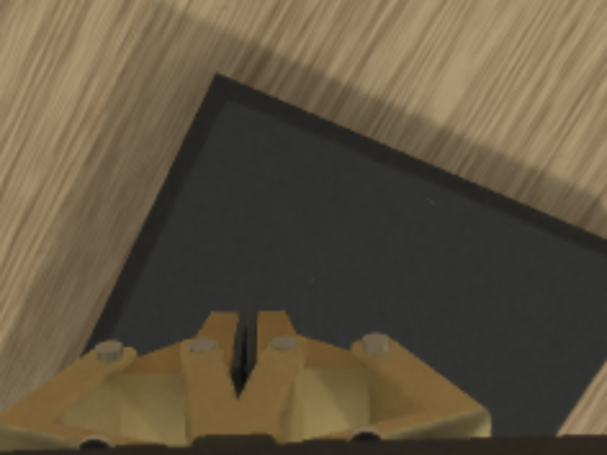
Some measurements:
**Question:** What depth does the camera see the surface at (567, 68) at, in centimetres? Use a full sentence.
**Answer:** The estimated depth of the surface at (567, 68) from the camera is 25.1 centimeters.

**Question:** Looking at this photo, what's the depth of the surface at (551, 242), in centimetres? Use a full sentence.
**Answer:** The camera depth at the surface at (551, 242) is 25.1 centimeters.

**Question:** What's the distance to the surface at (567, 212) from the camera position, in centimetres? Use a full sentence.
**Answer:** Relative to the camera, the surface at (567, 212) sits at a depth of 27.3 centimeters.

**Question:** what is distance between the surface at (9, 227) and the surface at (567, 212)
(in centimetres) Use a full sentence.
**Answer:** The segment joining the surface at (9, 227) and the surface at (567, 212) has a length of 16.3 centimeters.

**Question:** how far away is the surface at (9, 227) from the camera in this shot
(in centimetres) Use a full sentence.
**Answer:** Seen from the camera, the surface at (9, 227) lies at a depth of 23.8 centimeters.

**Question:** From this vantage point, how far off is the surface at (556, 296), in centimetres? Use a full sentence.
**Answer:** The depth of the surface at (556, 296) is 26.0 centimeters.

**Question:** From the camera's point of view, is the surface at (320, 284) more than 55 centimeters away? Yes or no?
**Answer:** no

